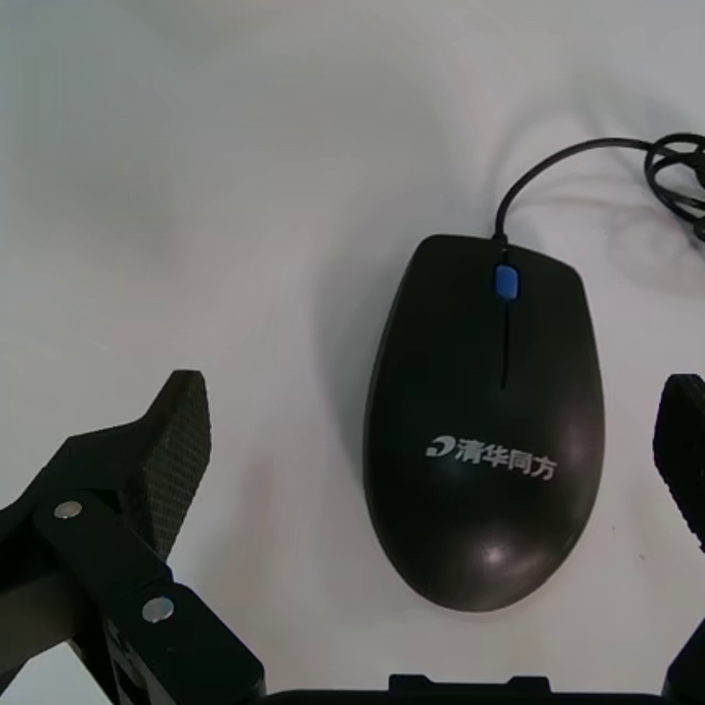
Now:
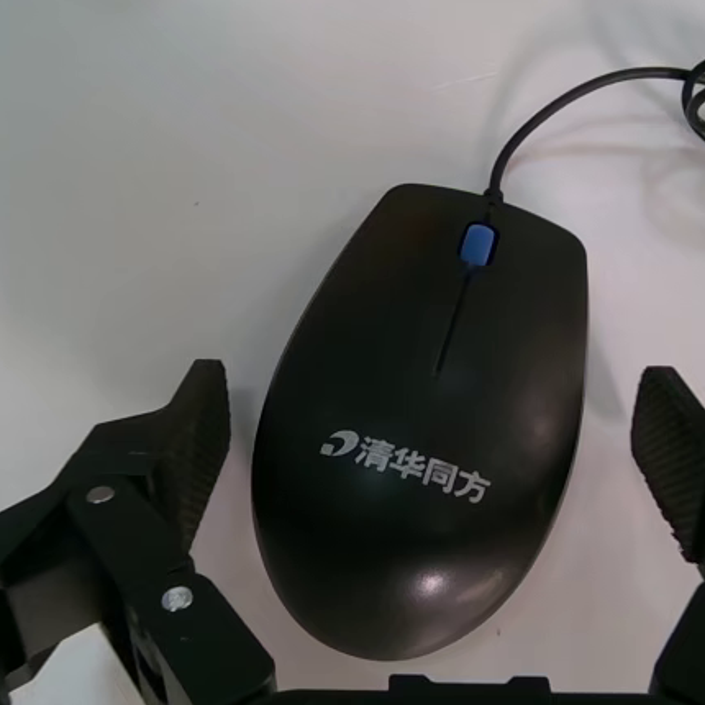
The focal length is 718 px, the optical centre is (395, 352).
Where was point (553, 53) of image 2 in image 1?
[542, 119]
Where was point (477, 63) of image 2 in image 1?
[480, 122]
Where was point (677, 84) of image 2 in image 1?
[641, 153]
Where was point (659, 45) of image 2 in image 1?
[630, 120]
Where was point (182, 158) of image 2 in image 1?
[232, 178]
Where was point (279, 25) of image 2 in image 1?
[317, 75]
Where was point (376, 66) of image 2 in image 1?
[395, 117]
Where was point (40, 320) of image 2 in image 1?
[109, 300]
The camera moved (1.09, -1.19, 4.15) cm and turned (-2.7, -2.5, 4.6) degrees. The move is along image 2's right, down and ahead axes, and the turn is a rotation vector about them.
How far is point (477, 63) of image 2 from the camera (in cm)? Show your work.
Same point in image 1: (480, 122)
Lens distortion: small
With the camera's turn undone = (480, 122) rotated by (2.7, 2.5, -4.6) degrees = (493, 75)
Shift in x = 493 - 477 = 16 px
Pixels from centre = 493 - 395 = 98 px
Depth = (focal length * move right - pixels from centre * move ahead) / shift = (718 * 1.09 - 98 * 4.15) / 16 = (782.62 - 406.7) / 16 = 375.92 / 16 = 23.5 cm
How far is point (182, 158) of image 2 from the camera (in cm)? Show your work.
Same point in image 1: (232, 178)
Lens distortion: small
With the camera's turn undone = (232, 178) rotated by (2.7, 2.5, -4.6) degrees = (248, 156)
Shift in x = 248 - 182 = 66 px
Pixels from centre = 248 - 395 = -147 px
Depth = (focal length * move right - pixels from centre * move ahead) / shift = (718 * 1.09 - (-147) * 4.15) / 66 = (782.62 - (-610.05)) / 66 = 1392.67 / 66 = 21.1 cm
